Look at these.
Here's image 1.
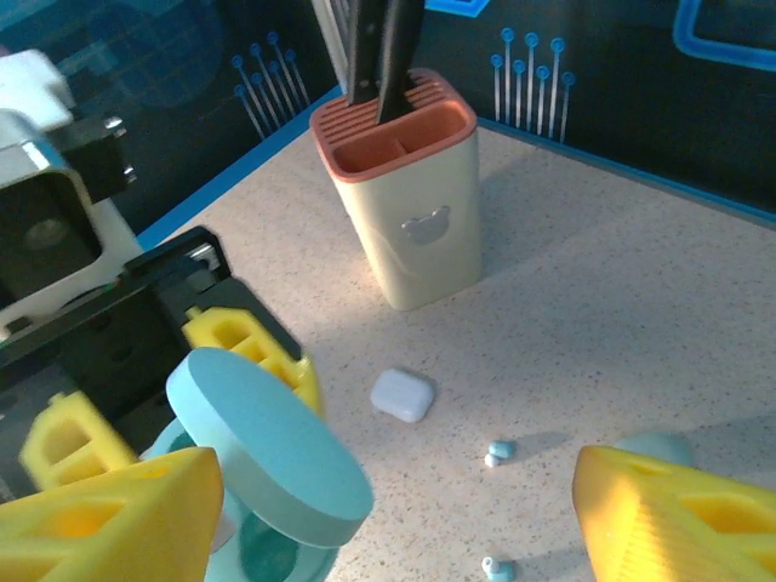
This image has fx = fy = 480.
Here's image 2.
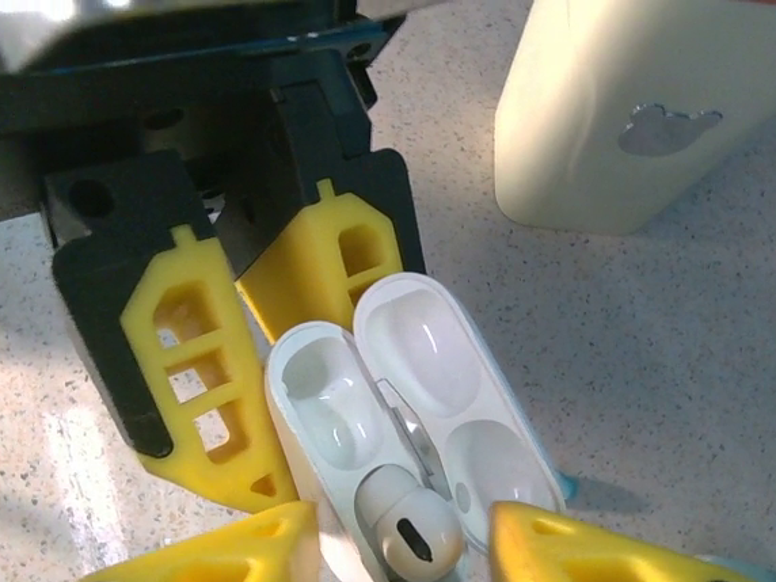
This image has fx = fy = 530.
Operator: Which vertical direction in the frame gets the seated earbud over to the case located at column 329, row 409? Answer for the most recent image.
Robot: Up.
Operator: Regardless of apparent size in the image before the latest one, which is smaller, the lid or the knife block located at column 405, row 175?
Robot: The lid.
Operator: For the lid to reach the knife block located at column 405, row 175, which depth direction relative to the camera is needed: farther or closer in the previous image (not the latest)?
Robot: Farther.
